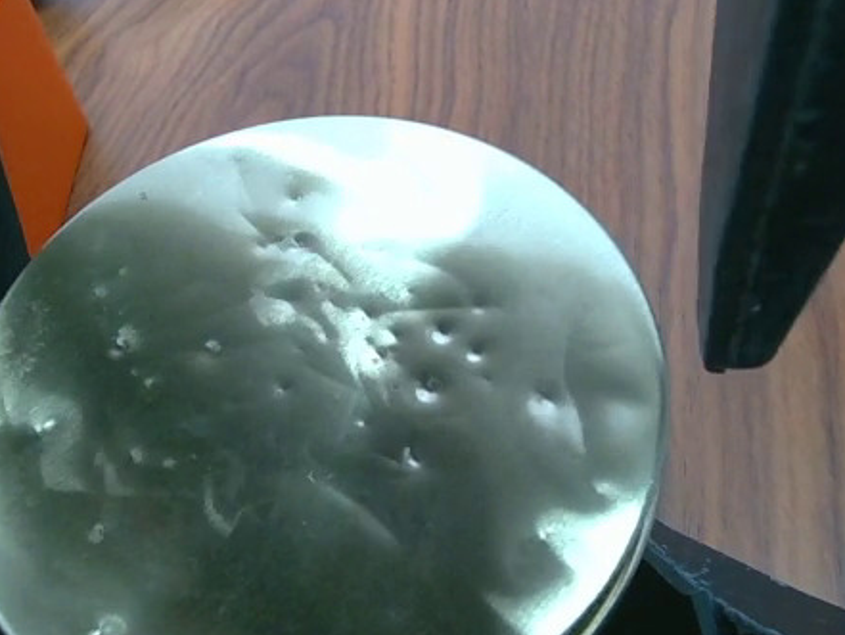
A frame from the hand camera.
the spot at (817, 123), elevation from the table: 11.5 cm
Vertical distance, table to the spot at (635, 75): 0.0 cm
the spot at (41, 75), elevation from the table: 2.8 cm
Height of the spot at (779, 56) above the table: 11.9 cm
